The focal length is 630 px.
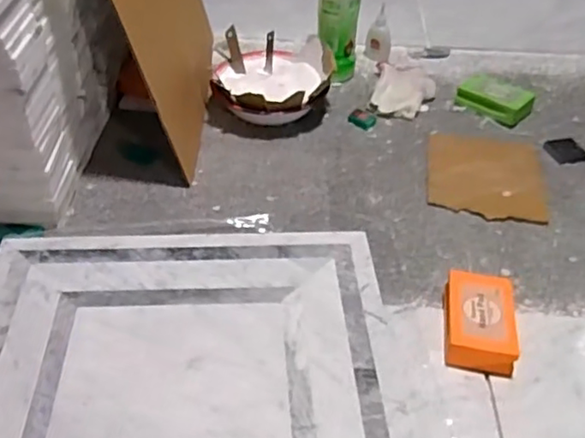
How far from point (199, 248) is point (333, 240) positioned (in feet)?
0.478

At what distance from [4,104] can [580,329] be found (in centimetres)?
60.3

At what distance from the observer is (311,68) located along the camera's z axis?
928mm

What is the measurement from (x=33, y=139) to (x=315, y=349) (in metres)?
0.352

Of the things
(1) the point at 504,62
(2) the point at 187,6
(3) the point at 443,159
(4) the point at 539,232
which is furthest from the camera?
(1) the point at 504,62

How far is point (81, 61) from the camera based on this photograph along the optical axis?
76.5 cm

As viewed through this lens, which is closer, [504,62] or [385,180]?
[385,180]

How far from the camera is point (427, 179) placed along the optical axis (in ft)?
2.663

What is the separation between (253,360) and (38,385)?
189 millimetres

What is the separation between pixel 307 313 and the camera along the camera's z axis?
61.4cm

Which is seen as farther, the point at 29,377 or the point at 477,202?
the point at 477,202

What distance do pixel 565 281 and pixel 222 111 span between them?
0.498 m

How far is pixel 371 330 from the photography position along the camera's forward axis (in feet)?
1.994

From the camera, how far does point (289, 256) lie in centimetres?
67.1

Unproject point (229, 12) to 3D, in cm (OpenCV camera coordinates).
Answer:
(-12.1, -39.9, 118.2)

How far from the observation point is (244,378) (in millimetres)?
558

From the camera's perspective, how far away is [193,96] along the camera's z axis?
0.872m

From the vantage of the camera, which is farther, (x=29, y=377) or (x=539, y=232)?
(x=539, y=232)

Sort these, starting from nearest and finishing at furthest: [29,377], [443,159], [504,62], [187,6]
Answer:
[29,377] < [443,159] < [187,6] < [504,62]

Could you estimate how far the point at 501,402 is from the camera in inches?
22.68

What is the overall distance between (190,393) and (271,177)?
336mm

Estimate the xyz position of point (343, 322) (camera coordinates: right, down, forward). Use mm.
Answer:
(47, 98, 609)

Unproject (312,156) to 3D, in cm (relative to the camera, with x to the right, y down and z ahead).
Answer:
(2.5, -8.4, 83.7)
